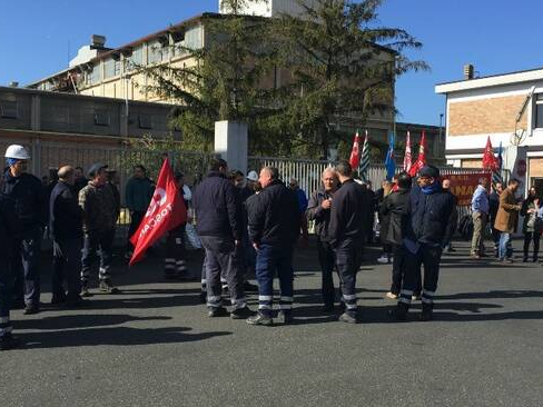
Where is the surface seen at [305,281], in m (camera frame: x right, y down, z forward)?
(0.59, 1.36, 10.18)

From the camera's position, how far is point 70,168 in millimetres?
8040

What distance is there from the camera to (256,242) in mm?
7252

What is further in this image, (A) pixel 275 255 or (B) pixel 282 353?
(A) pixel 275 255

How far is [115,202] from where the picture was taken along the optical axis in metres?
9.09

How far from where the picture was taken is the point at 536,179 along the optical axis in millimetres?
30928

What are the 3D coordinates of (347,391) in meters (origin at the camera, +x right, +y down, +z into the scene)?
(0.63, 1.57, 4.86)

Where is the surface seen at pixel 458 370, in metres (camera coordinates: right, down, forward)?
(1.75, 1.56, 5.43)

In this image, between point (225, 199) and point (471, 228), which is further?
point (471, 228)

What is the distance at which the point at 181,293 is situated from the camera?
9007 mm

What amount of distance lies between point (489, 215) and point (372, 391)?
37.4 feet

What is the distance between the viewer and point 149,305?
8123 mm

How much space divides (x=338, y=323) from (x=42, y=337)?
3.42 metres

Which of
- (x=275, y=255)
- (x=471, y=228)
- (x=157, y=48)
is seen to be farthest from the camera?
(x=157, y=48)

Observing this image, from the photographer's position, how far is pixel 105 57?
2499 inches

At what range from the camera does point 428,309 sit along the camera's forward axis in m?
7.50

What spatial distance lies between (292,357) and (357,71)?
1664cm

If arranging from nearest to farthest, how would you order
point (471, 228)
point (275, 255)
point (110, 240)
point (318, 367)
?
point (318, 367) < point (275, 255) < point (110, 240) < point (471, 228)

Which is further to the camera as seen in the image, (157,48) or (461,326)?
(157,48)

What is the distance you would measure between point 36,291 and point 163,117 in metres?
39.7

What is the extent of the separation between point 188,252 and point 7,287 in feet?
25.2

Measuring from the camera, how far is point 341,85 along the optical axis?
2055cm

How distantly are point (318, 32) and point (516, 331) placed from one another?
1522 cm
